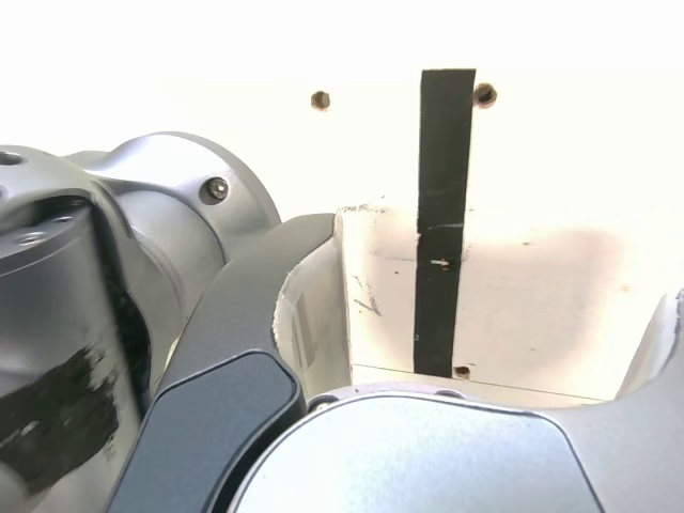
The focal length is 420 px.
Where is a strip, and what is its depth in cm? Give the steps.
Location: (440, 204)
Opposite edges: (417, 220), (464, 223)
Apparent size = √((464 - 417)² + (223 - 220)²) = 47 px
Actual size ≈ 2.0 cm
Depth = focal length × actual size / apparent size = 420 × 2.0 / 47 = 17.9 cm
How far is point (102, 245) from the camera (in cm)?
12.2
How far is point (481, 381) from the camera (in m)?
0.22
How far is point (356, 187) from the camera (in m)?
0.18
